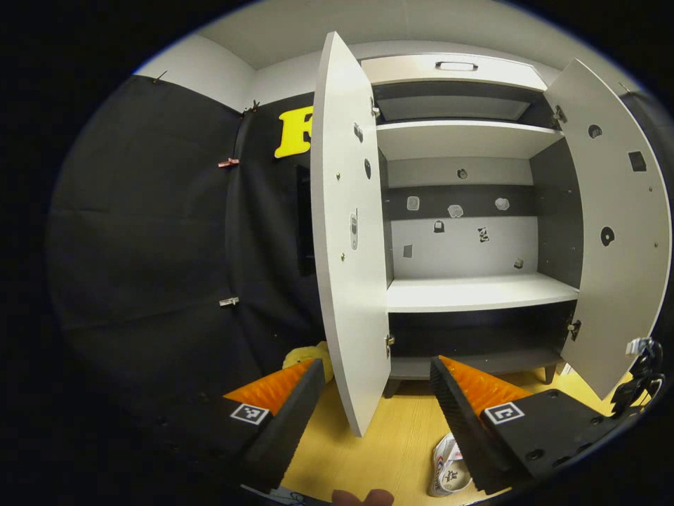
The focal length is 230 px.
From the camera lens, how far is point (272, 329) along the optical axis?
1027mm

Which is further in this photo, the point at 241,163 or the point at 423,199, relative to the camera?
the point at 241,163

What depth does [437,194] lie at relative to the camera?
0.632 m

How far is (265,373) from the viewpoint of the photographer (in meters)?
1.028

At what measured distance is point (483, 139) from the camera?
419 millimetres

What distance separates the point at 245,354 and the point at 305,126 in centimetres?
124.8

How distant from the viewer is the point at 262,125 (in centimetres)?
95.0

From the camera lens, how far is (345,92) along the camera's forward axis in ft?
0.864

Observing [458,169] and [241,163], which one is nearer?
[458,169]

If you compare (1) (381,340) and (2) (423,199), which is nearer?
(1) (381,340)

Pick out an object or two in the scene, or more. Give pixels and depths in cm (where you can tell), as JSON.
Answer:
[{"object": "cabinet", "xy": [476, 292], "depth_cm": 45.3}, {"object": "yellow soft toy", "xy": [304, 355]}]

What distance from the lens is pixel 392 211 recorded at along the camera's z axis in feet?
2.274

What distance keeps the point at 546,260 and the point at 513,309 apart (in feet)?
0.730

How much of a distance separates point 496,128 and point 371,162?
32.2cm

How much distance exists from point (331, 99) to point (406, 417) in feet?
2.381

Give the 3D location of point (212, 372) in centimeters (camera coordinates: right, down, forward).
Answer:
(-57.8, 57.4, 74.0)

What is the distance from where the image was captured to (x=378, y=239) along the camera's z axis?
40.9 cm

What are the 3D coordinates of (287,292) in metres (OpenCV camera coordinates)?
(-0.228, 0.201, 0.989)
